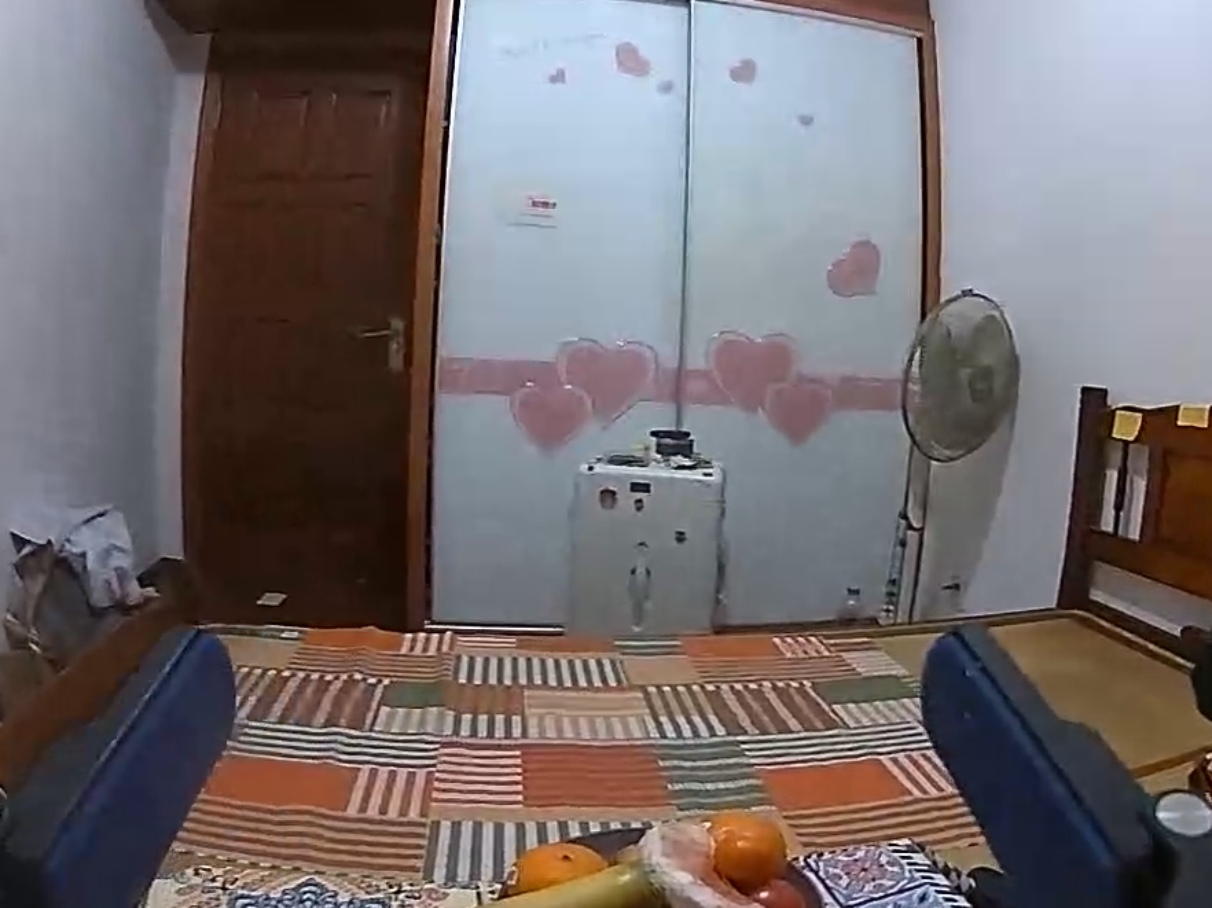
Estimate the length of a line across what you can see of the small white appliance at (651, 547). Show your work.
Actual span ≈ 36.7 cm
Endpoints: (572, 546), (723, 548)
Span in pixels = √((723 − 572)² + (548 − 546)²) = 151 px
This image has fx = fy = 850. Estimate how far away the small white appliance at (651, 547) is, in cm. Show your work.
Distance = focal length × actual span ÷ span in pixels = 850 × 36.7 ÷ 151 = 206.6 cm
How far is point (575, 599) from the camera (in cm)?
205.5
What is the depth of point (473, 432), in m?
2.348
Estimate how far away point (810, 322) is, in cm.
242.5
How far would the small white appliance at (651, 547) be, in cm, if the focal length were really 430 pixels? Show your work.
Distance = focal length × actual span ÷ span in pixels = 430 × 36.7 ÷ 151 = 104.5 cm
